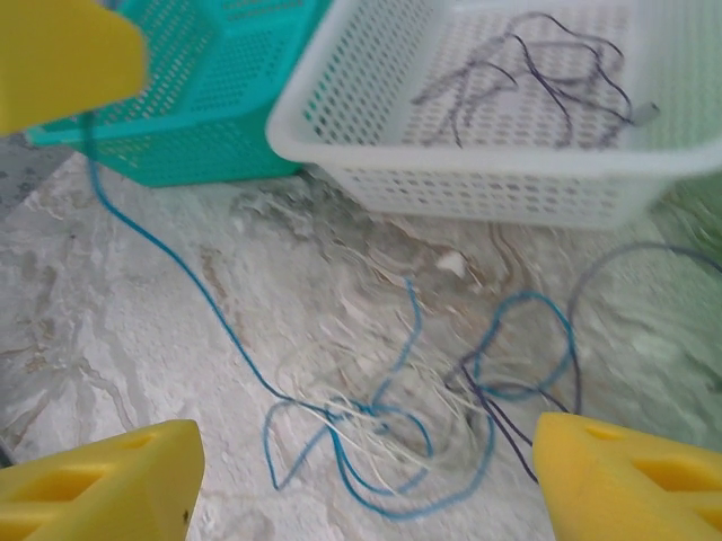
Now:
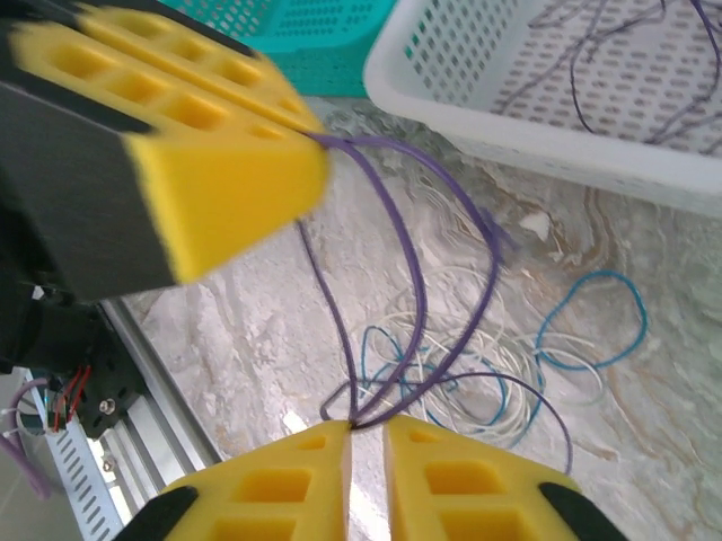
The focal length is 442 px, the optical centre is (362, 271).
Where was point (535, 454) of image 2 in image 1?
[500, 496]
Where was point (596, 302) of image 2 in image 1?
[523, 324]
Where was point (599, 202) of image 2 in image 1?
[503, 235]
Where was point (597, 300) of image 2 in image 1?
[523, 322]
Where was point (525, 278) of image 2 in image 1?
[451, 315]
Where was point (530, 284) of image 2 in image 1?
[458, 319]
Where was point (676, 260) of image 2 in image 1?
[582, 273]
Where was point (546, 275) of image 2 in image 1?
[471, 308]
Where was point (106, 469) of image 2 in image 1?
out of view
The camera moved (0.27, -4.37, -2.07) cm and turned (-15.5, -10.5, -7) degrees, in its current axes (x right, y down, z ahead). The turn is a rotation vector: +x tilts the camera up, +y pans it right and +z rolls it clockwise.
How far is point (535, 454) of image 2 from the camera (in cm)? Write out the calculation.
Match in image 1: (500, 496)
Lens distortion: small
Without the rotation = (500, 496) rotated by (15.5, 10.5, 7) degrees = (555, 389)
Shift in y = 389 − 454 = -65 px
Pixels from centre = 389 − 271 = 118 px
Depth = (focal length × move down − pixels from centre × move ahead) / shift = (442 × (-4.37) − 118 × (-2.07)) / (-65) = (-1931.54 − (-244.26)) / (-65) = -1687.28 / (-65) = 26.0 cm
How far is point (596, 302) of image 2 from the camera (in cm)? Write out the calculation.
Match in image 1: (523, 324)
Lens distortion: small
Without the rotation = (523, 324) rotated by (15.5, 10.5, 7) degrees = (621, 229)
Shift in y = 229 − 302 = -73 px
Pixels from centre = 229 − 271 = -42 px
Depth = (focal length × move down − pixels from centre × move ahead) / shift = (442 × (-4.37) − (-42) × (-2.07)) / (-73) = (-1931.54 − 86.94) / (-73) = -2018.48 / (-73) = 27.7 cm
